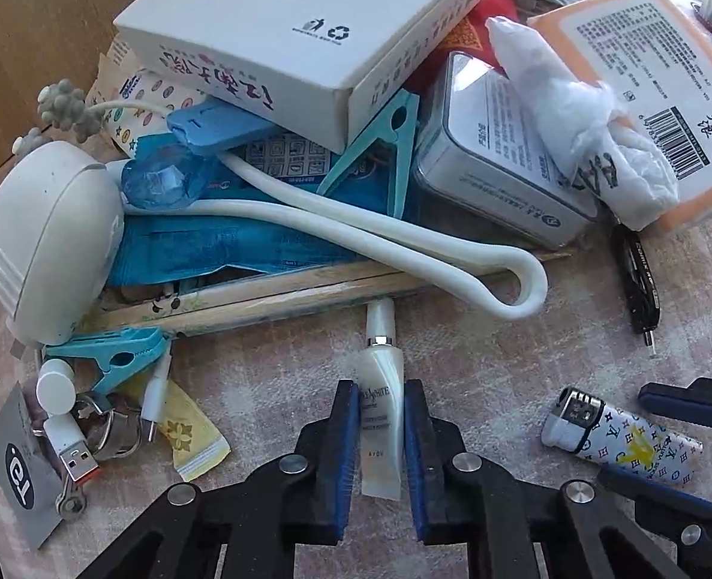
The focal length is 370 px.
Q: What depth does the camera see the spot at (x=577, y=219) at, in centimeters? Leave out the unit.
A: 11.5
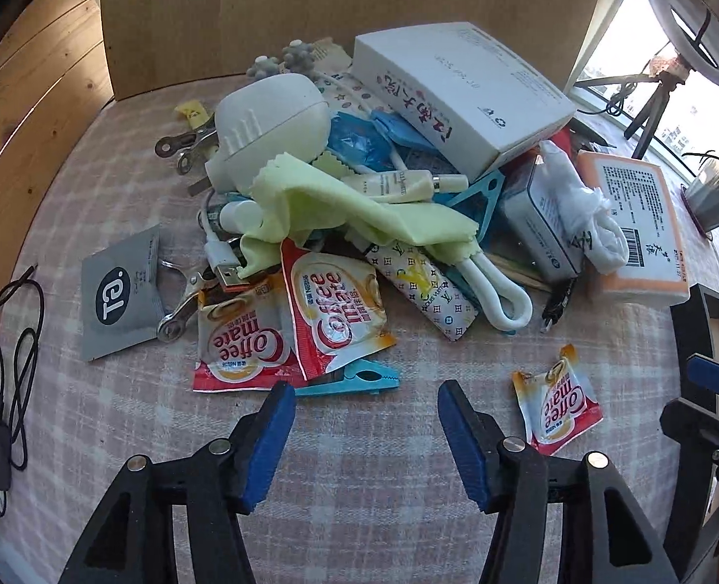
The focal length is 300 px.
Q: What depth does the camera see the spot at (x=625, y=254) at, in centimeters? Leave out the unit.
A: 10.6
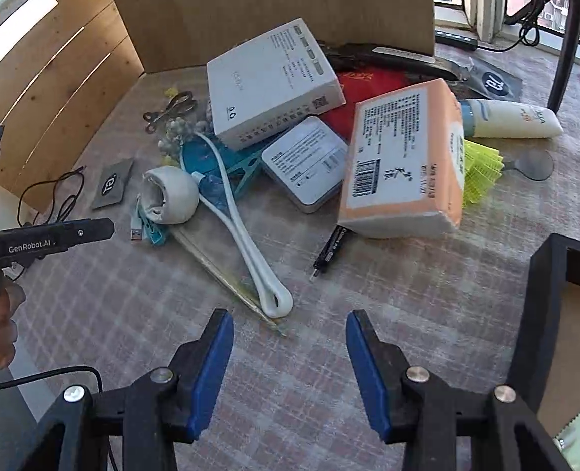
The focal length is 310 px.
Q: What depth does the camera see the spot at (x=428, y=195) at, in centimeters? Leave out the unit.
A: 16.5
